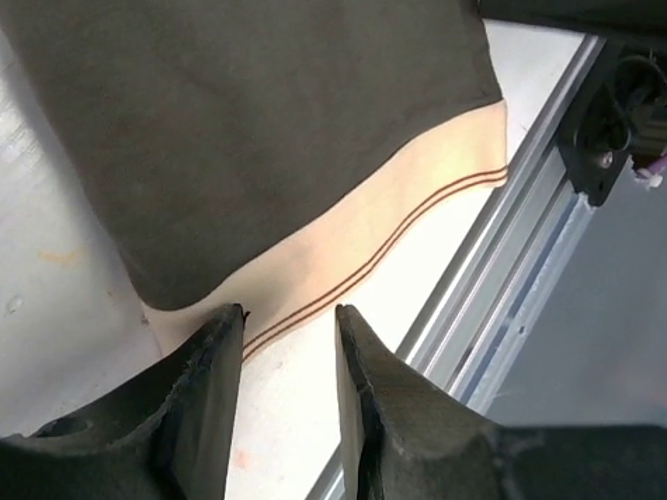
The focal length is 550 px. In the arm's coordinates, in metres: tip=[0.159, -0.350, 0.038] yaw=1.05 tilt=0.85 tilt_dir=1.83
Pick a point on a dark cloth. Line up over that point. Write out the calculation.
Dark cloth: pixel (232, 45)
Spot straight below the gripper: (246, 287)
Offset right in the picture ≈ -0.002 m
Offset up in the picture ≈ 0.069 m
Picture right, in the arm's axes = (cos(yaw), sin(yaw)) = (cos(1.05), sin(1.05)) = (0.498, 0.867)
Picture up, in the arm's axes = (-sin(yaw), cos(yaw)) = (-0.867, 0.498)
Move = offset right * picture right + offset up * picture up = -0.002 * (0.498, 0.867) + 0.069 * (-0.867, 0.498) = (-0.061, 0.033) m
Target = tip + move = (0.159, -0.350) + (-0.061, 0.033) = (0.098, -0.317) m
Distance to move = sqrt((-0.061)^2 + 0.033^2) = 0.069 m
Already lined up (within 0.02 m)? 0.069 >= 0.02, so no
